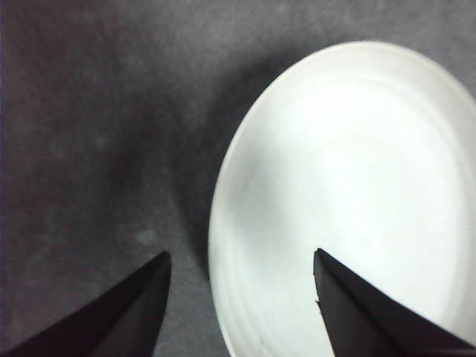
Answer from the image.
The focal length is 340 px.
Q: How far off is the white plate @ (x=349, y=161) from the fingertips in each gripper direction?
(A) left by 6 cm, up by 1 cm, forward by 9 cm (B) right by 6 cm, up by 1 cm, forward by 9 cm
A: (B) right by 6 cm, up by 1 cm, forward by 9 cm
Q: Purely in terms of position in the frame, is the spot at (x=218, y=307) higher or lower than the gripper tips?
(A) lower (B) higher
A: (A) lower
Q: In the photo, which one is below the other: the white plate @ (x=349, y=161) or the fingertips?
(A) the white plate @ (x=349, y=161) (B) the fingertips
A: (B) the fingertips
